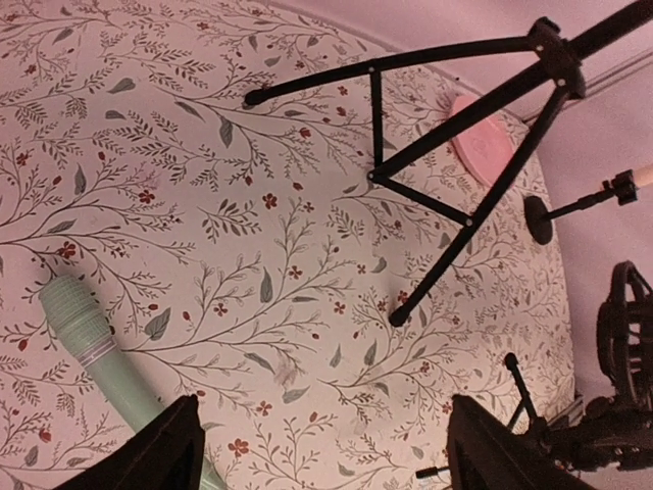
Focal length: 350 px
Query: If an object at the centre and the mint microphone were listed from left to right, would the mint microphone be listed before or after the centre object?
Result: before
Query: If air were blown at the mint microphone from the photo's middle outward, which way would the mint microphone be pushed, right or left?
Result: left
